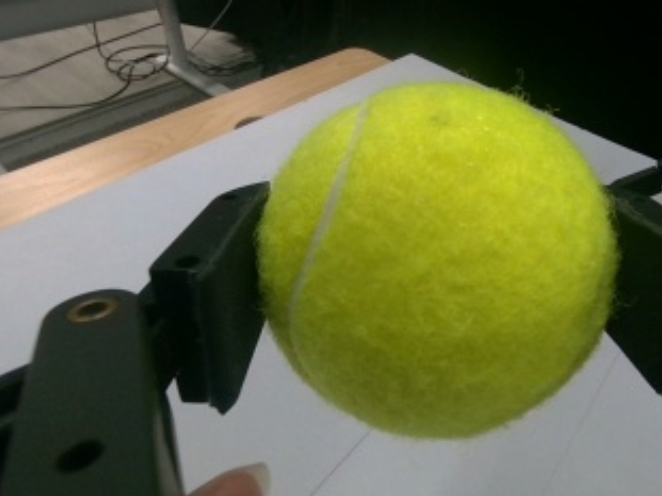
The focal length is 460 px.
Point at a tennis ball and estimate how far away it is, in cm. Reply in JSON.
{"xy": [437, 252], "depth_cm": 7.6}
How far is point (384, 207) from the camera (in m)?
0.077
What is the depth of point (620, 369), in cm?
30.9
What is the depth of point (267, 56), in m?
1.948
